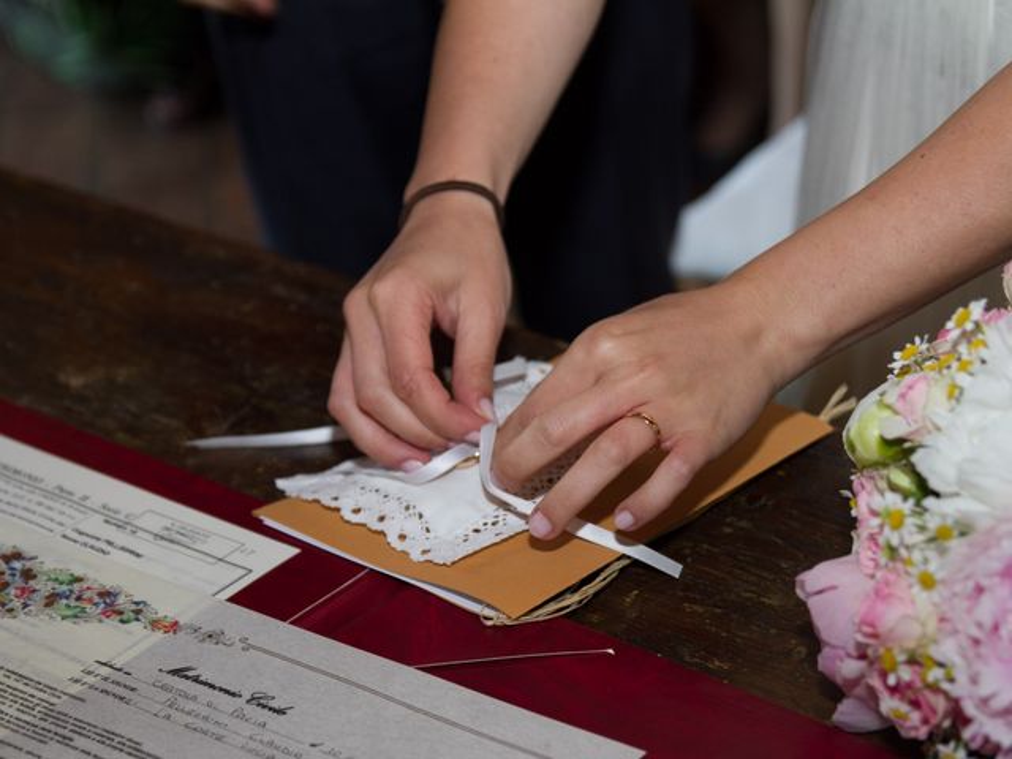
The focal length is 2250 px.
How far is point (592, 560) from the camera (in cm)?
114.1
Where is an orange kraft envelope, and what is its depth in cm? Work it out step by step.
Pixel: (563, 557)
Endpoints: (264, 519), (829, 429)
Size in the image = sqrt((829 - 264)**2 + (519 - 429)**2) = 572 px
Real size ~ 29.6 cm
Distance = focal length * real size / size in the image = 2250 * 29.6 / 572 = 116.4 cm
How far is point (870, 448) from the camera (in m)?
1.006
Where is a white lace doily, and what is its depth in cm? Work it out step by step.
Pixel: (432, 502)
Endpoints: (350, 521), (549, 369)
Size in the image = sqrt((549 - 350)**2 + (521 - 369)**2) = 250 px
Real size ~ 13.2 cm
Distance = focal length * real size / size in the image = 2250 * 13.2 / 250 = 118.8 cm
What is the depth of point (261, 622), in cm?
112.2
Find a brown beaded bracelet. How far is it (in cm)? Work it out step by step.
Pixel: (448, 188)
Endpoints: (405, 201), (497, 198)
Size in the image = sqrt((497 - 405)**2 + (201 - 198)**2) = 92 px
Real size ~ 5.3 cm
Distance = focal length * real size / size in the image = 2250 * 5.3 / 92 = 129.6 cm
